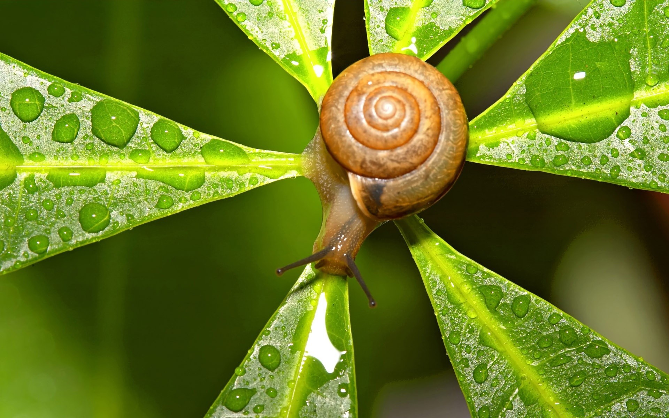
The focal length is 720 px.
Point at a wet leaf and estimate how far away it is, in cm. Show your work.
Location: (298, 358)
Edges: (251, 415), (346, 281)
Size in pixels = √((346 - 251)² + (415 - 281)²) = 164 px
True size ≈ 1.7 cm
Distance from the camera = focal length · true size / size in pixels = 720 · 1.7 / 164 = 7.5 cm
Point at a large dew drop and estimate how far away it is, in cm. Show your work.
Location: (581, 90)
Edges: (540, 128), (624, 49)
Size in pixels = √((624 - 540)² + (128 - 49)²) = 115 px
True size ≈ 1.2 cm
Distance from the camera = focal length · true size / size in pixels = 720 · 1.2 / 115 = 7.5 cm
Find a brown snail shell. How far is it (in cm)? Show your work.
Location: (394, 133)
Edges: (375, 55), (415, 212)
Size in pixels = √((415 - 375)² + (212 - 55)²) = 162 px
True size ≈ 1.7 cm
Distance from the camera = focal length · true size / size in pixels = 720 · 1.7 / 162 = 7.6 cm
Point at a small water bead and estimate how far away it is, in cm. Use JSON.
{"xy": [114, 122], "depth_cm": 7.2}
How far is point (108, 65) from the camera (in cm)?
10.1
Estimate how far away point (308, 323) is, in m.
0.075
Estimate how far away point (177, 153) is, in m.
0.073
